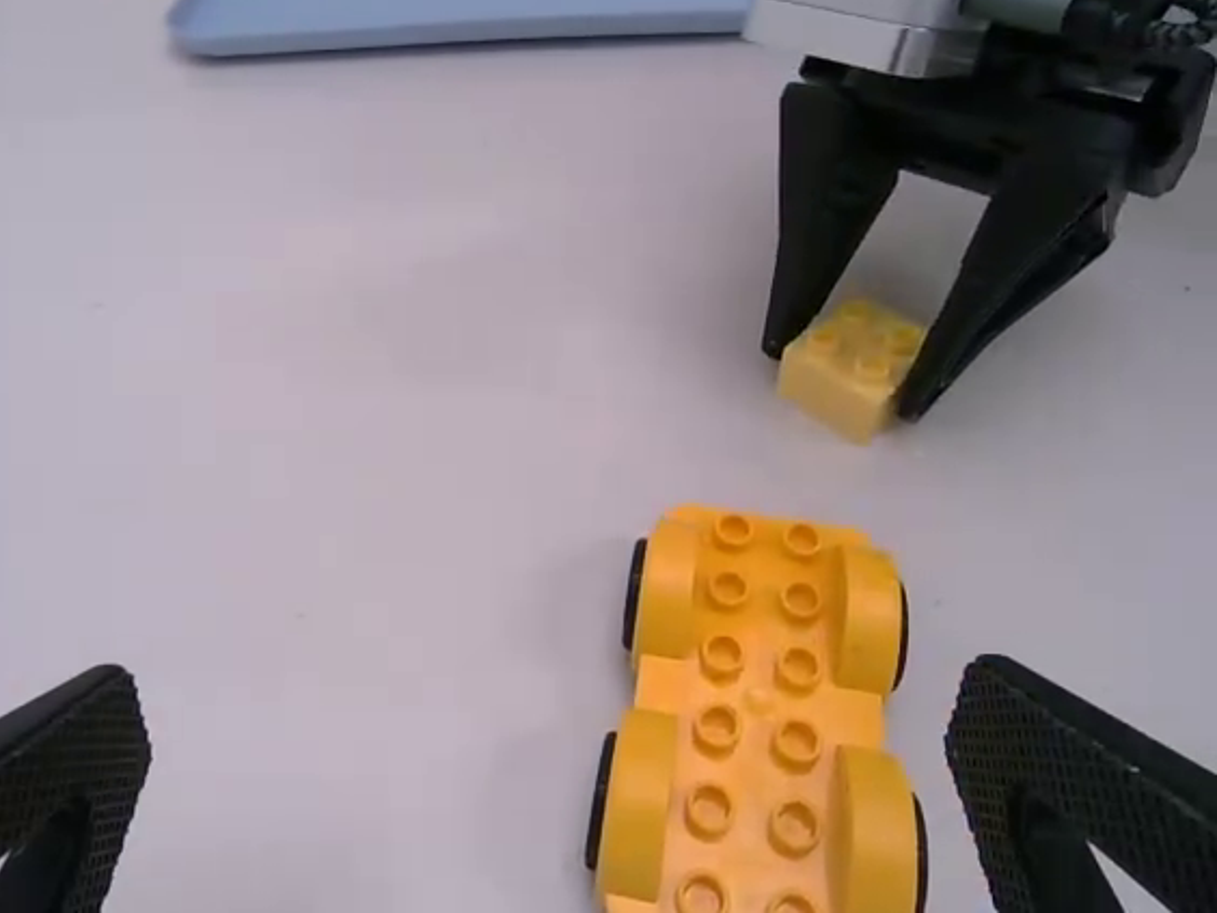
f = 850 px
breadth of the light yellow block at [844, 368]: 3.1 cm
